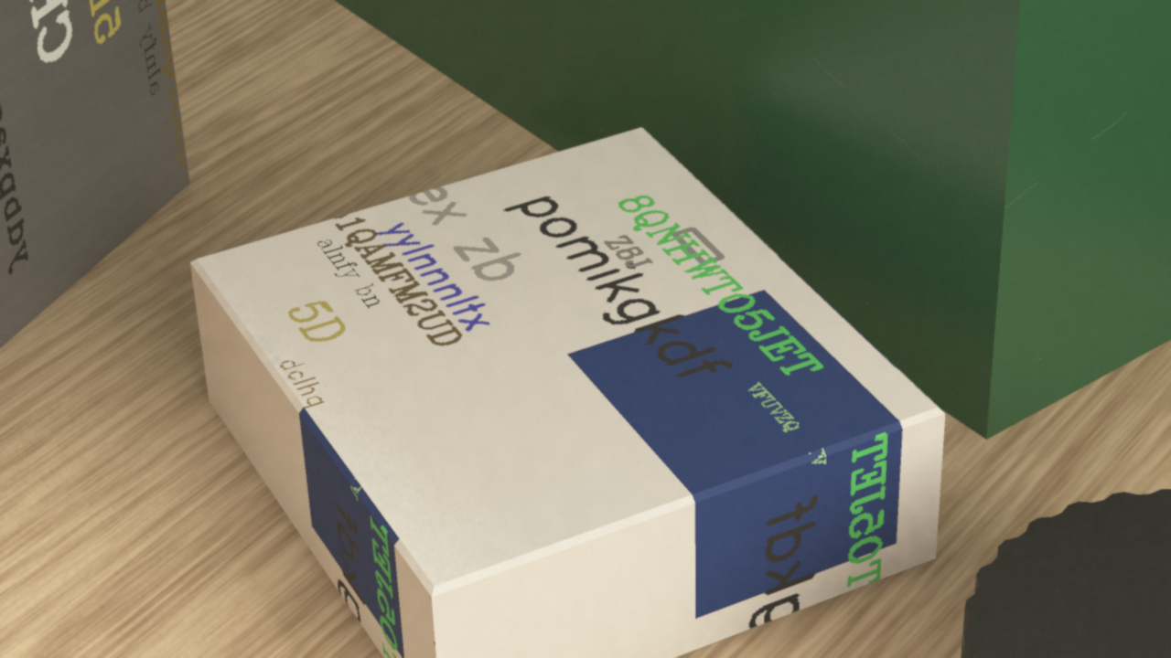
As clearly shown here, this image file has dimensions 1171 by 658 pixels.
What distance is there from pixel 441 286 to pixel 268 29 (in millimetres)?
135

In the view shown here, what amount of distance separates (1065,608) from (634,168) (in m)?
0.118

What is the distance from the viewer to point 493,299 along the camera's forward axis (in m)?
0.378

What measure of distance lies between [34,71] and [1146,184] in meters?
0.169

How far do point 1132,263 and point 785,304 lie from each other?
0.188 feet

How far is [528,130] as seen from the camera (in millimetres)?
468

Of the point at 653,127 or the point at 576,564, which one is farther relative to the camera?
the point at 653,127

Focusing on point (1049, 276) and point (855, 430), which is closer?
point (855, 430)

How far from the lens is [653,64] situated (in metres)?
0.427

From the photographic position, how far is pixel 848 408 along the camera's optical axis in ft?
1.166

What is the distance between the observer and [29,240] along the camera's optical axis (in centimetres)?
41.7

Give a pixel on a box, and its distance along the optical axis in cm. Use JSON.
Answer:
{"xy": [566, 414], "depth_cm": 35.6}

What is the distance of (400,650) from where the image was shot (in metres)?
0.348

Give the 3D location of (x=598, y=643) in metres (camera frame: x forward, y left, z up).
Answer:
(0.346, -0.002, -0.041)

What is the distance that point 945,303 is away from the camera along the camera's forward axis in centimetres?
38.8

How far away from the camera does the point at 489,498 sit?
1.121 ft

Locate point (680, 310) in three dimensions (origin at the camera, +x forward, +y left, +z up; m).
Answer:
(0.375, -0.013, 0.003)
